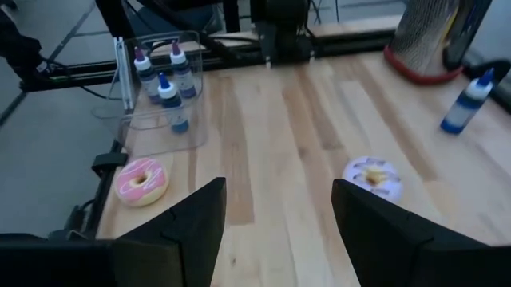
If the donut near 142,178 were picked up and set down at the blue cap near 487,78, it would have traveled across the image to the right.
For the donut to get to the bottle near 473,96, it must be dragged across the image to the right.
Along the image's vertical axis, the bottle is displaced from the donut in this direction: up.
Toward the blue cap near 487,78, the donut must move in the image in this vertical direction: up.
